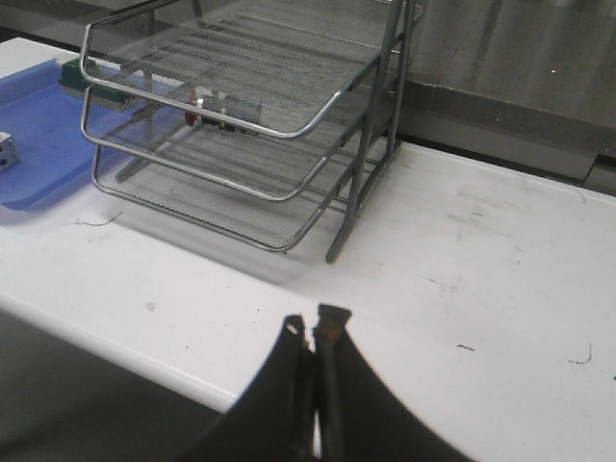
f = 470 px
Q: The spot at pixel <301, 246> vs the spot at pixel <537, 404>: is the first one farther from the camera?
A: yes
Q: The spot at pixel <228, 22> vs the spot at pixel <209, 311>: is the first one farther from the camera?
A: yes
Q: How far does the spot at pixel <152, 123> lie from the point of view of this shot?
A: about 0.556 m
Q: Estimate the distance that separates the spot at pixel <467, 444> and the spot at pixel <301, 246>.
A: about 0.239 m
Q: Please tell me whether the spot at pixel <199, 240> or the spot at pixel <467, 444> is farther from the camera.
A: the spot at pixel <199, 240>
